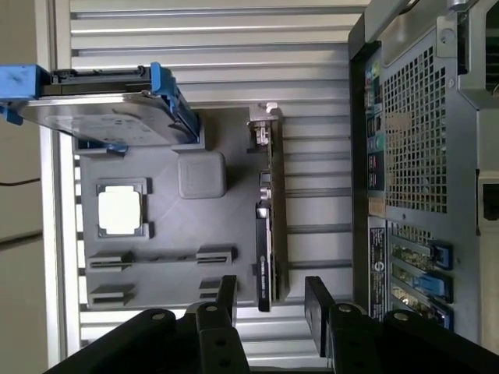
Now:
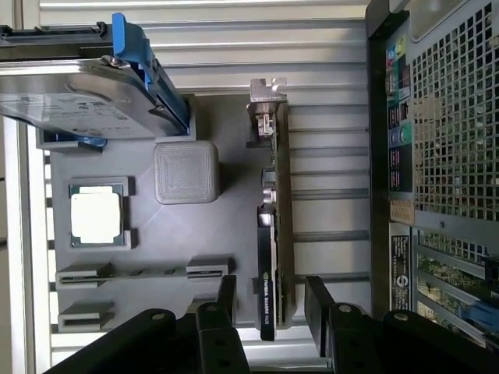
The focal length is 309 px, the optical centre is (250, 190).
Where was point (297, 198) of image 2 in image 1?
[290, 196]
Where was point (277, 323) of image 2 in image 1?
[272, 298]
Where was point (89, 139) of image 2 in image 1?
[113, 145]
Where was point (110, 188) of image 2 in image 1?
[131, 187]
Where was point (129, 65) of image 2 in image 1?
[159, 96]
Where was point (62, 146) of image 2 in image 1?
[94, 152]
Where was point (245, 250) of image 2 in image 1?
[245, 240]
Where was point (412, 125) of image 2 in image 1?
[384, 135]
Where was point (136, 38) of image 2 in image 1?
[167, 78]
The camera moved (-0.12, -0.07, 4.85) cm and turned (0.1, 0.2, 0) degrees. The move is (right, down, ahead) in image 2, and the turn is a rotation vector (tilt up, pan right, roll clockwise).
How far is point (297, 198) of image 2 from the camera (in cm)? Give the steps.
Same point in image 1: (290, 196)
Lens distortion: small
Without the rotation = (290, 196) rotated by (-0.1, -0.2, 0) degrees = (289, 197)
Shift in x = 289 - 297 = -8 px, too small to triangulate
Estimated depth ≈ 28.7 cm
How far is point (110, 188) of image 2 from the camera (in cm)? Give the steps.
Same point in image 1: (131, 187)
Lens distortion: small
Without the rotation = (131, 187) rotated by (-0.1, -0.2, 0) degrees = (130, 188)
Shift in x = 130 - 110 = 20 px
Pixels from centre = 130 - 250 = -120 px
Depth = (focal length * move right - pixels from centre * move ahead) / shift = (309 * (-0.12) - (-120) * 4.85) / 20 = (-37.08 - (-582)) / 20 = 544.92 / 20 = 27.2 cm
